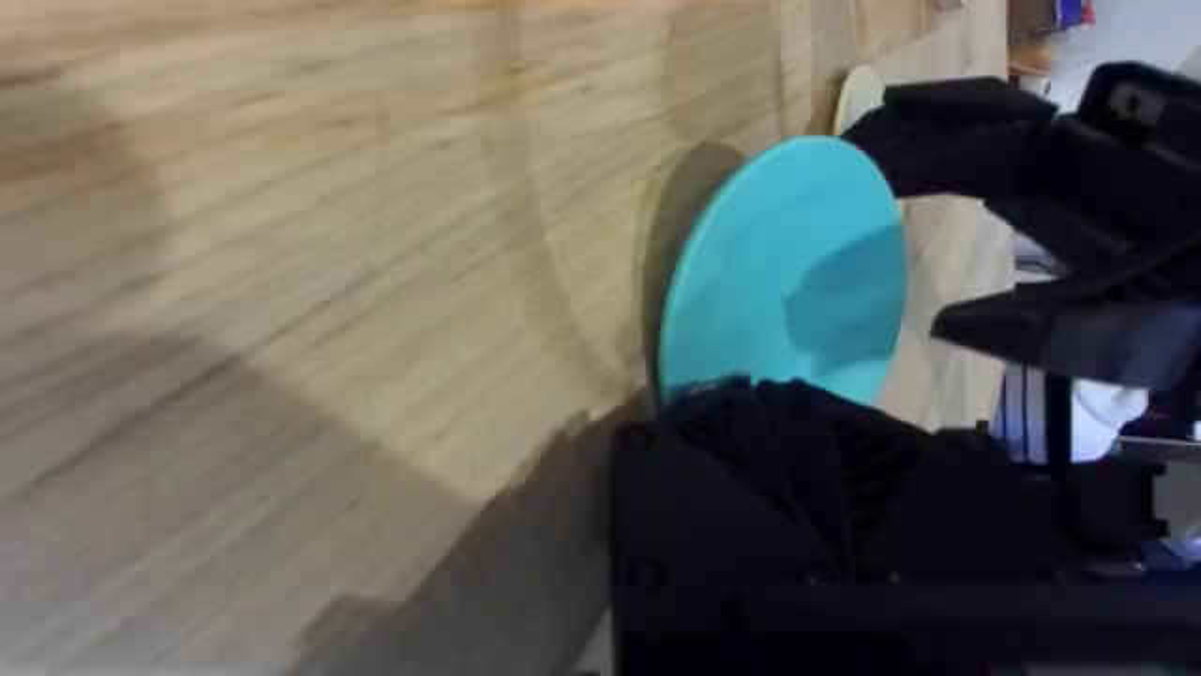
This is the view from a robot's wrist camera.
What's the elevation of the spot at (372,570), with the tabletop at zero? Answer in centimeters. 0.0 centimeters
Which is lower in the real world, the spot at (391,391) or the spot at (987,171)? the spot at (391,391)
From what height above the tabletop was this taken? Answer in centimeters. 9.9 centimeters
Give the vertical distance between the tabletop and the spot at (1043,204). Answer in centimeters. 8.1 centimeters
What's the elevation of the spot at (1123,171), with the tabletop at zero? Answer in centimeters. 10.6 centimeters
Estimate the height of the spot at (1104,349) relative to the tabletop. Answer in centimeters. 10.1 centimeters
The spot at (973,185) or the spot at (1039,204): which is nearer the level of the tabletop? the spot at (973,185)
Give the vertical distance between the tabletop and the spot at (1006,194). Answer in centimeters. 6.8 centimeters
